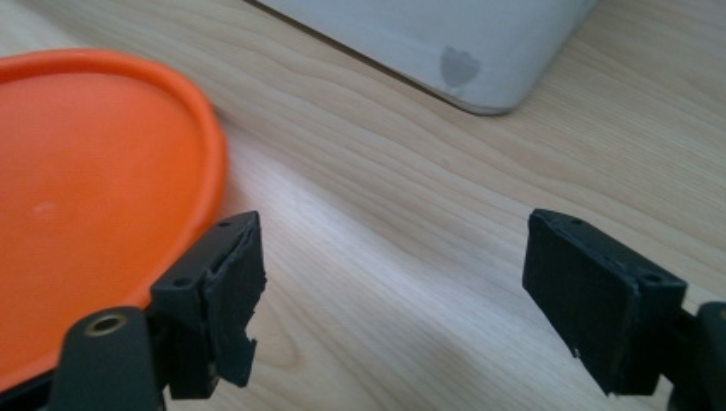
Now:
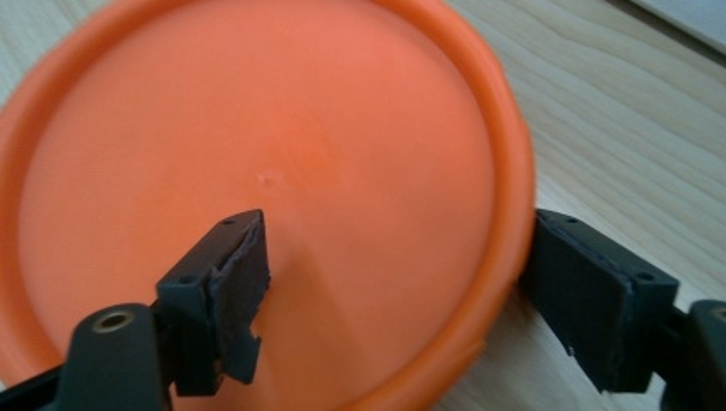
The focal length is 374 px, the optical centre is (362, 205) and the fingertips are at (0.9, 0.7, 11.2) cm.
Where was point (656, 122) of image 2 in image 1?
[352, 121]
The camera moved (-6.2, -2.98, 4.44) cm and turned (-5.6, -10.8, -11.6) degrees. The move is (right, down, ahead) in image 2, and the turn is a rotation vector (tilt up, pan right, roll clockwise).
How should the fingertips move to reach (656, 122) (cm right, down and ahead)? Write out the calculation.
Same point in image 1: (352, 121)
Lens distortion: small
Corrected for the turn = (352, 121) rotated by (5.6, 10.8, 11.6) degrees = (445, 87)
Disparity in x = 445 − 656 = -211 px
Pixels from centre = 445 − 362 = 83 px
Depth = (focal length × move right − pixels from centre × move ahead) ÷ disparity = (374 × (-6.2) − 83 × 4.44) ÷ (-211) = (-2318.8 − 368.52) ÷ (-211) = -2687.32 ÷ (-211) = 12.7 cm
Right of the camera = (x − centre x) × depth ÷ focal length = (656 − 362) × 12.7 ÷ 374 = 10.0 cm
Down from the camera = (y − centre y) × depth ÷ focal length = (122 − 205) × 12.7 ÷ 374 = -2.8 cm
Offset = (right, down, depth) − fingertips = (10.0, -2.8, 12.7) − (0.9, 0.7, 11.2) = (9.1, -3.5, 1.5) cm
If I closed now, would that point be between the fingertips? no
